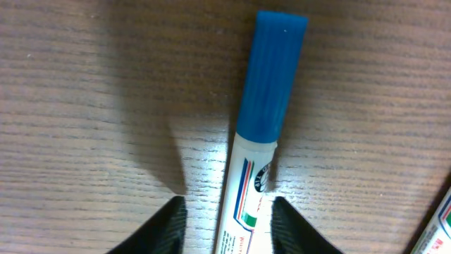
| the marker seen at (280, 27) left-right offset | right: 0.016 meters |
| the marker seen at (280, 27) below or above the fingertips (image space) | above |
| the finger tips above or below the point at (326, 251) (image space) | above |
